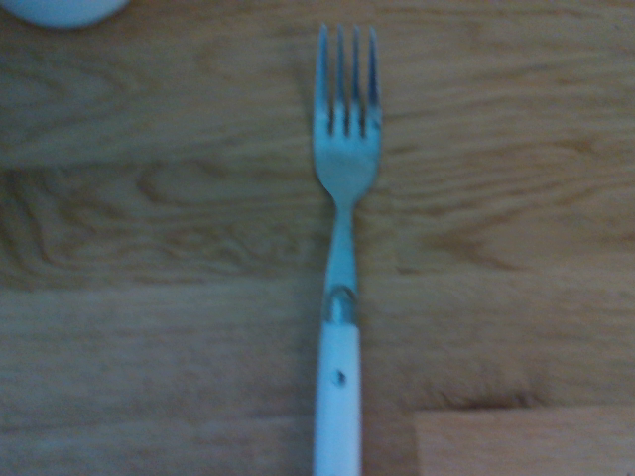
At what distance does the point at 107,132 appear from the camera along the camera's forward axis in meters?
0.264

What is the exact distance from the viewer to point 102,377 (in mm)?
241

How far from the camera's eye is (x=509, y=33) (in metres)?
0.258

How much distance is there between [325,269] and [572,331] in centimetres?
9.7

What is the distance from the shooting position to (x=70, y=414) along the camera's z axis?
0.783ft

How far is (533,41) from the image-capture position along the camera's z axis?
25.6 centimetres

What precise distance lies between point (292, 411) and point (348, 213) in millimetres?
80

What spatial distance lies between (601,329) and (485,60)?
118 mm

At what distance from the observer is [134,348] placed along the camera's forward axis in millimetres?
242

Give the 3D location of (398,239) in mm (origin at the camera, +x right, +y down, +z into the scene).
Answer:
(32, 3, 243)

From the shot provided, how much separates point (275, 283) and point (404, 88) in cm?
9.9

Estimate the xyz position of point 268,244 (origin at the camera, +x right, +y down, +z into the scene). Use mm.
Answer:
(-21, 5, 247)

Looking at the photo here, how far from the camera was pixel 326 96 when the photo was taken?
255mm

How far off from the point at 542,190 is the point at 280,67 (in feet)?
0.400

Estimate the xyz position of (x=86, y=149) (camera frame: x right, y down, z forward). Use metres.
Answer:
(-0.101, -0.036, 0.263)

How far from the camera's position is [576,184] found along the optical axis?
0.242 m

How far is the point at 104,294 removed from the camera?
0.815ft
